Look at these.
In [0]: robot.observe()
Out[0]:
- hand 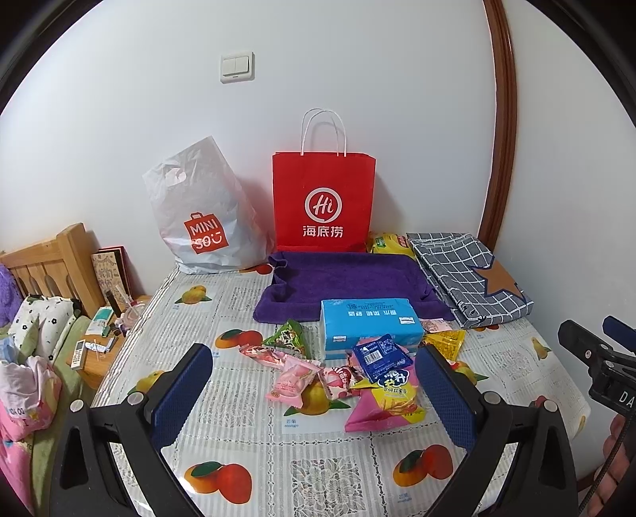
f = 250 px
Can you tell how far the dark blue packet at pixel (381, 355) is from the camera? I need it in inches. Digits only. 11.0
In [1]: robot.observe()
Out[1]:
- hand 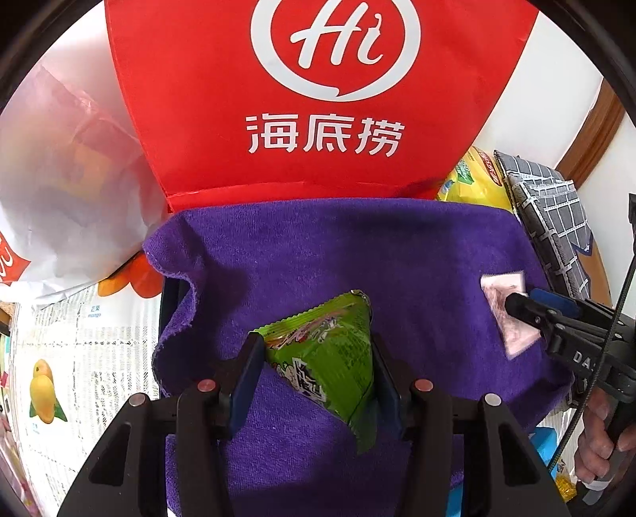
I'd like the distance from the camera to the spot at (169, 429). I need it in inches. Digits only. 2.4
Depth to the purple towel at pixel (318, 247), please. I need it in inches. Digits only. 7.3
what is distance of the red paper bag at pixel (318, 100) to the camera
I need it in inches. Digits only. 4.2
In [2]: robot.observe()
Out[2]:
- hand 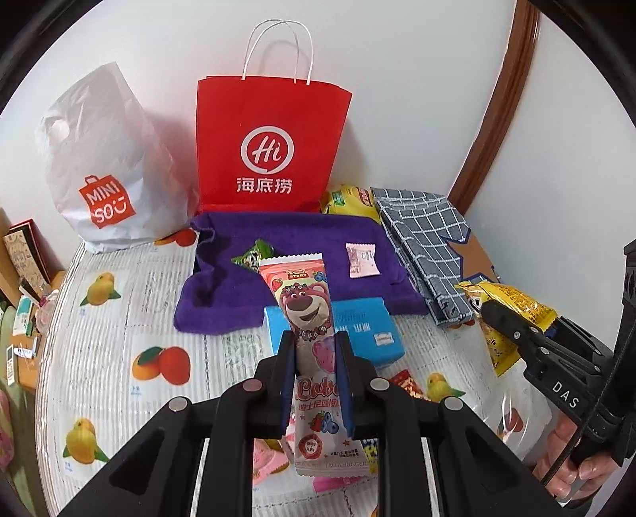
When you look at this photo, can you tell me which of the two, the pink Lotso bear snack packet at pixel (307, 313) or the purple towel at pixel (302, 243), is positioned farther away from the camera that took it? purple towel
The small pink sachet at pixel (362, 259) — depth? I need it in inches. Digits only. 16.5
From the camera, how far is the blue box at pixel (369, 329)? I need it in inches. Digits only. 10.9
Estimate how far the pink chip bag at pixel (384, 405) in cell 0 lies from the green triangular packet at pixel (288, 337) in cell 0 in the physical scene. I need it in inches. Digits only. 6.8
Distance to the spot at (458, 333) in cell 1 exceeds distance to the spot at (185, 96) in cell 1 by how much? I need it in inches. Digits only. 3.1
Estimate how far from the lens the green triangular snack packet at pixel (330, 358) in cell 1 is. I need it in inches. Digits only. 3.6
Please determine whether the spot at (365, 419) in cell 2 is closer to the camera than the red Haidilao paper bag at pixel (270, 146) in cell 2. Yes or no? Yes
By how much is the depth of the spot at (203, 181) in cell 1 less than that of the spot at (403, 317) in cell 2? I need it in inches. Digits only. 9.2
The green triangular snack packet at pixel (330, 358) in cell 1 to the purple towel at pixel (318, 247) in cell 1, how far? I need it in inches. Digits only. 4.3
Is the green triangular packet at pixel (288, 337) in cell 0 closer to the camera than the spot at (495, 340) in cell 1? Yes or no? No
